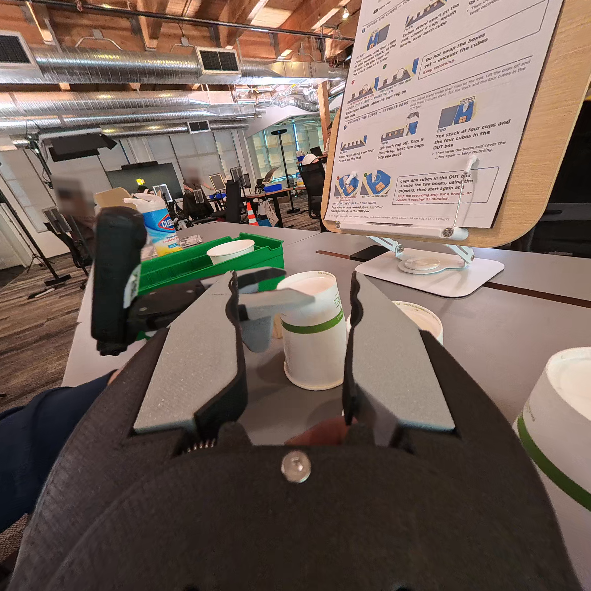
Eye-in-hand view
How far does the camera sit from the spot at (74, 66) in inches? A rough figure will do.
123
What's the distance to the spot at (416, 371) from the camera position in inches? A rough figure will do.
3
Roughly how far is the spot at (243, 49) from the spot at (518, 388) in the actual scene in inches? A rough figure will do.
259
Depth check: which is nearer the camera, the spot at (243, 49) or the spot at (531, 175)?
spot at (531, 175)
Using depth, how far is the spot at (342, 590) from the spot at (57, 110) in inches? A rough figure will do.
279
Is the spot at (518, 388) or the spot at (57, 110) the nearer one?
spot at (518, 388)
Determine whether the spot at (342, 590) is located at a distance greater than 3 in from the camera. Reply YES or NO.
NO
